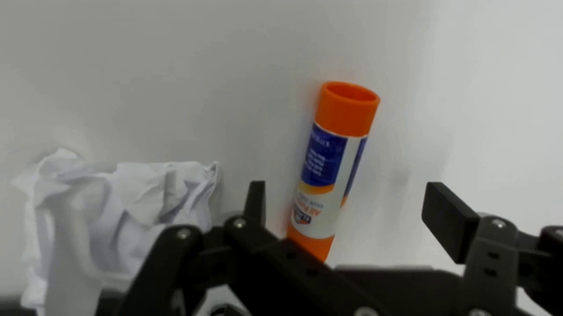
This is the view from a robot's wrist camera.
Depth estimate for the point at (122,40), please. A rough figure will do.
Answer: Roughly 13 cm.
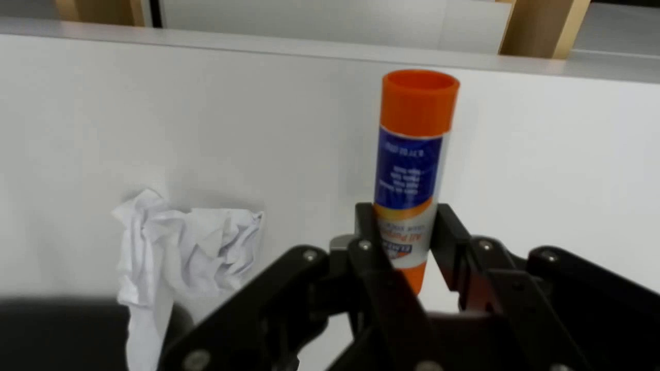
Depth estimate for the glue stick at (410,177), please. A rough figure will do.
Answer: Roughly 14 cm.
